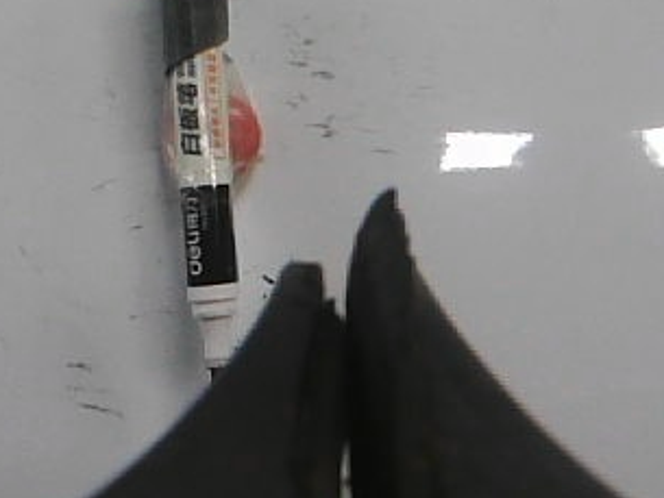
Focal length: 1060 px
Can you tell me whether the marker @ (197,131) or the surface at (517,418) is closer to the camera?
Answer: That would be the surface at (517,418).
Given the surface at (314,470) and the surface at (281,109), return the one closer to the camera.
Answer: Should be the surface at (314,470).
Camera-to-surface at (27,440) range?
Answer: Roughly 0.337 m.
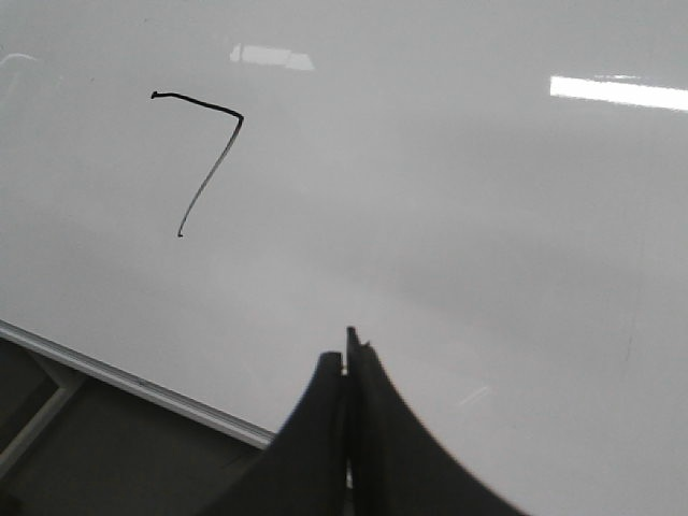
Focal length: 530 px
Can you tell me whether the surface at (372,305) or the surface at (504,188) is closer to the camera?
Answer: That would be the surface at (504,188).
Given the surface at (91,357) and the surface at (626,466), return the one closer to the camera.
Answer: Should be the surface at (626,466).
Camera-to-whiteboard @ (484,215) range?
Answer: Roughly 0.325 m.
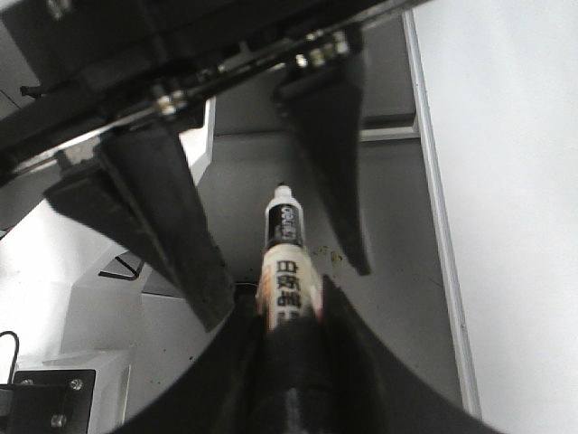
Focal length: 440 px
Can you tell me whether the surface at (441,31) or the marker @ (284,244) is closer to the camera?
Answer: That would be the marker @ (284,244).
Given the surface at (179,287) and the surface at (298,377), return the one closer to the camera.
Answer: Should be the surface at (298,377).
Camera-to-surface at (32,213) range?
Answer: Roughly 0.495 m.
